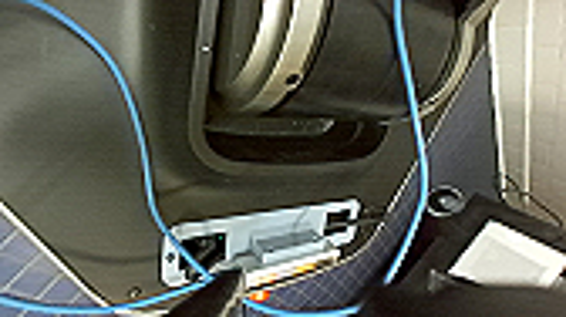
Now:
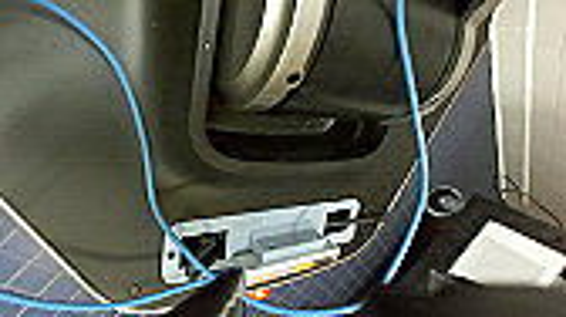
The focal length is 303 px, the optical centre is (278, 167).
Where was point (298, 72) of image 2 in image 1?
[296, 74]
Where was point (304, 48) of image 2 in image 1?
[301, 53]
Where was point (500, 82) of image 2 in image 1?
[500, 82]
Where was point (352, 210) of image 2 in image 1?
[352, 211]
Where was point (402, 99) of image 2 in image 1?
[402, 99]
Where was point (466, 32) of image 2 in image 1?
[465, 31]
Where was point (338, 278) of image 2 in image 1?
[338, 278]
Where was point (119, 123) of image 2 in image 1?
[118, 126]
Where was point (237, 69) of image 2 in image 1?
[234, 72]
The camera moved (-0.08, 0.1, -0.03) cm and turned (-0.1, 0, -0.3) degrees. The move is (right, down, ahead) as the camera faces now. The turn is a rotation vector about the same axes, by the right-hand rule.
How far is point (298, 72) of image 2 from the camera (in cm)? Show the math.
Match in image 1: (296, 74)
Lens distortion: small
With the camera's turn undone = (296, 74) rotated by (0.1, 0, 0.3) degrees = (296, 74)
Parallax in x = 296 - 298 = -2 px, too small to triangulate
Estimated depth ≈ 16.0 cm
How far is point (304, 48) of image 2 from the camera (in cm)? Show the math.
Match in image 1: (301, 53)
Lens distortion: small
With the camera's turn undone = (301, 53) rotated by (0.1, 0, 0.3) degrees = (302, 53)
Parallax in y = 53 - 48 = 5 px, too small to triangulate
Estimated depth ≈ 15.1 cm
